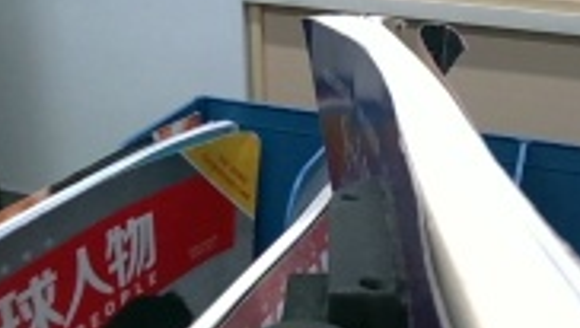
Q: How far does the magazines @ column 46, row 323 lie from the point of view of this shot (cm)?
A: Close to 25.9 cm.
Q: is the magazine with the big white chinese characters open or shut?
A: it looks shut, with its front cover showing.
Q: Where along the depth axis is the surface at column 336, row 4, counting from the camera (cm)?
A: Close to 145.0 cm.
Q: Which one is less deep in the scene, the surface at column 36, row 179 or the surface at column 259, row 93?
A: the surface at column 259, row 93
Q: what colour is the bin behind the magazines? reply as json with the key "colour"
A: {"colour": "blue"}
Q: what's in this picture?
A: a dark gripper is by a magazine held up with its pages edge-on, with other magazines in a blue bin and a pale wall behind.
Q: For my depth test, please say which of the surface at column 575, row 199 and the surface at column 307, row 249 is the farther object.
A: I think the surface at column 575, row 199.
